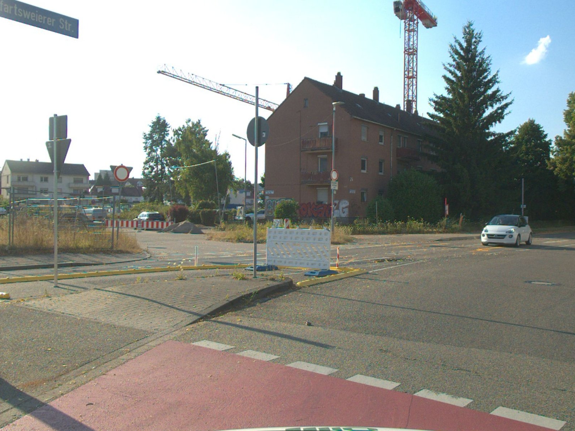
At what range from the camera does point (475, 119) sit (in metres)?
57.1

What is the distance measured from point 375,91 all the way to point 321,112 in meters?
13.3

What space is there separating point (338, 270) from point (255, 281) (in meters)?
4.50

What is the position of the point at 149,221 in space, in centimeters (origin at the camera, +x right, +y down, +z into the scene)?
(-1144, 50, 4833)

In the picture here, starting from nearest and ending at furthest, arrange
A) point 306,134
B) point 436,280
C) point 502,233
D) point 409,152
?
1. point 436,280
2. point 502,233
3. point 306,134
4. point 409,152

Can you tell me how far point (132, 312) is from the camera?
27.8 feet

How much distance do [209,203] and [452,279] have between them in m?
50.6

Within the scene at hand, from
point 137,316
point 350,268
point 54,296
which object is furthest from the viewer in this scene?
point 350,268

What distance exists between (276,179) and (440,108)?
16.7 m

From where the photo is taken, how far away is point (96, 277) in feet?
43.0

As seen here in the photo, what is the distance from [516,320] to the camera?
8.20 meters

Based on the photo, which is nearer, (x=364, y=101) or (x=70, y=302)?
(x=70, y=302)

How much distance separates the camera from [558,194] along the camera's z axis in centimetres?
7163

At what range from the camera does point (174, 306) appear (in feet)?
28.5

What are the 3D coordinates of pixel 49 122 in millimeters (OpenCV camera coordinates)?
(-4737, -1770, 11679)

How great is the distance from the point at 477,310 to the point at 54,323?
6178 millimetres

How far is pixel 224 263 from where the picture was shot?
17.3 meters

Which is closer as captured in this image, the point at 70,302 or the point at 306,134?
the point at 70,302

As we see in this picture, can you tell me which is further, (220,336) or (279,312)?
(279,312)

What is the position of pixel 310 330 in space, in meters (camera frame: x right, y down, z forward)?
(0.30, 1.39, 7.34)

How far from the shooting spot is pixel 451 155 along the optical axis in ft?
179

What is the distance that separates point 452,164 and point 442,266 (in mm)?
38505

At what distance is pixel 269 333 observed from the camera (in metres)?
7.18
